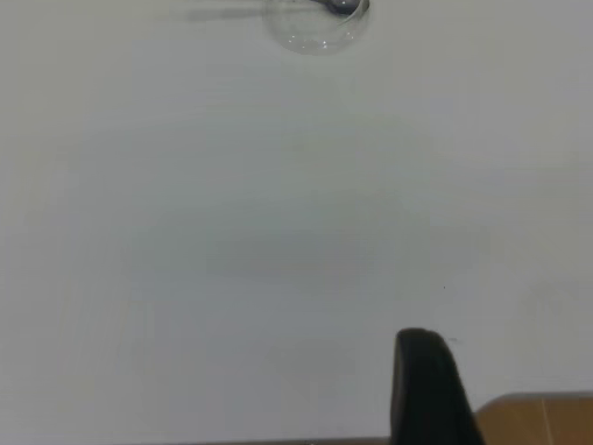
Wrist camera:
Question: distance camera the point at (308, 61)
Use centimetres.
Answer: 56.7 cm

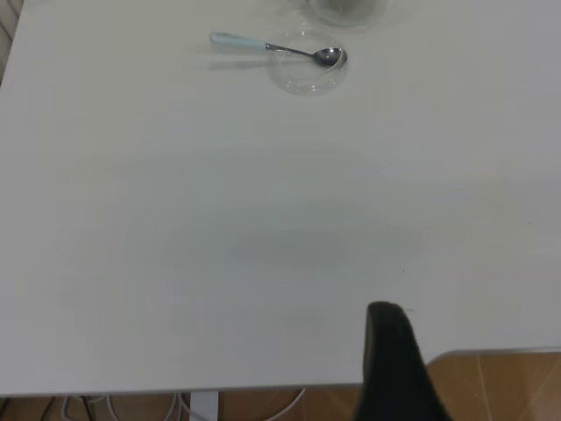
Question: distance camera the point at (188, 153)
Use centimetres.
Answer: 54.1 cm

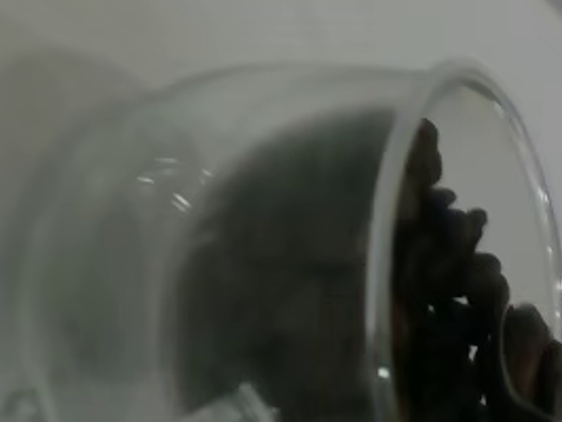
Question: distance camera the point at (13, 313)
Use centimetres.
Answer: 23.3 cm

